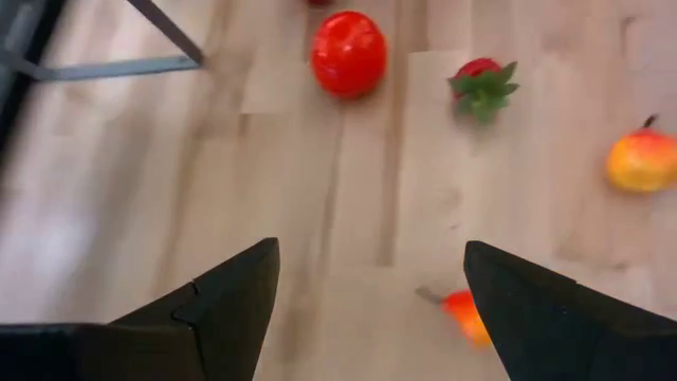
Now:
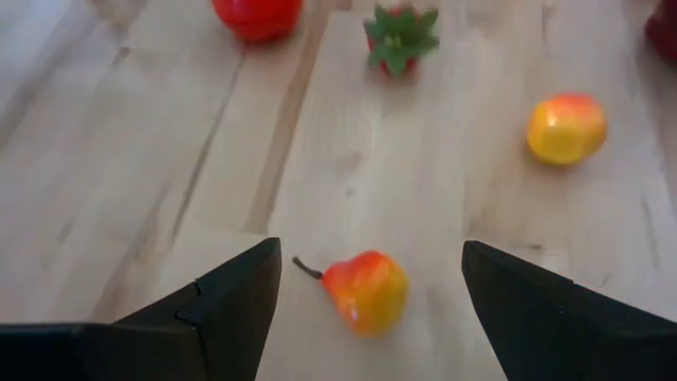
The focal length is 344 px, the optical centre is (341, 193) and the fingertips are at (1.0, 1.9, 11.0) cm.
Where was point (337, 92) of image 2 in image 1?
[429, 135]
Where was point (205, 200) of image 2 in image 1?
[341, 242]
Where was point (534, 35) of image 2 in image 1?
[613, 50]
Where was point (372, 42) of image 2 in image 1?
[457, 94]
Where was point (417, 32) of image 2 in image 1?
[497, 84]
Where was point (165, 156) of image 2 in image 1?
[301, 206]
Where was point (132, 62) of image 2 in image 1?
[254, 127]
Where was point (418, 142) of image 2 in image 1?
[507, 177]
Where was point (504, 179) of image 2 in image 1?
[587, 207]
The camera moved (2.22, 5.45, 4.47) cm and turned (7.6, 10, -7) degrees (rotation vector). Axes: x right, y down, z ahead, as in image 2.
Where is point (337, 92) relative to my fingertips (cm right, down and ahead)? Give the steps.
Match in image 1: (429, 135)
Lens distortion: small
With the camera's turn undone = (429, 135) rotated by (-7.6, -10, 7) degrees = (370, 189)
Shift in y = 189 − 92 = 97 px
Pixels from centre = 189 − 193 = -4 px
Depth = (focal length × move down − pixels from centre × move ahead) ÷ shift = (344 × 5.45 − (-4) × 4.47) ÷ 97 = (1874.8 − (-17.88)) ÷ 97 = 1892.68 ÷ 97 = 19.5 cm
Right of the camera = (x − centre x) × depth ÷ focal length = (337 − 341) × 19.5 ÷ 344 = -0.2 cm
Down from the camera = (y − centre y) × depth ÷ focal length = (92 − 193) × 19.5 ÷ 344 = -5.7 cm
Offset = (right, down, depth) − fingertips = (-0.2, -5.7, 19.5) − (1.0, 1.9, 11.0) = (-1.2, -7.6, 8.5) cm
Between the fingers? no
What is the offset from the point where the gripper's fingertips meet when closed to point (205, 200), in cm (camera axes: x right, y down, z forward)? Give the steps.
Match in image 1: (341, 242)
Lens distortion: small
With the camera's turn undone = (341, 242) rotated by (-7.6, -10, 7) degrees = (270, 287)
Shift in y = 287 − 200 = 87 px
Pixels from centre = 287 − 193 = 94 px
Depth = (focal length × move down − pixels from centre × move ahead) ÷ shift = (344 × 5.45 − 94 × 4.47) ÷ 87 = (1874.8 − 420.18) ÷ 87 = 1454.62 ÷ 87 = 16.7 cm
Right of the camera = (x − centre x) × depth ÷ focal length = (205 − 341) × 16.7 ÷ 344 = -6.6 cm
Down from the camera = (y − centre y) × depth ÷ focal length = (200 − 193) × 16.7 ÷ 344 = 0.3 cm
Offset = (right, down, depth) − fingertips = (-6.6, 0.3, 16.7) − (1.0, 1.9, 11.0) = (-7.6, -1.6, 5.7) cm
Between the fingers? no
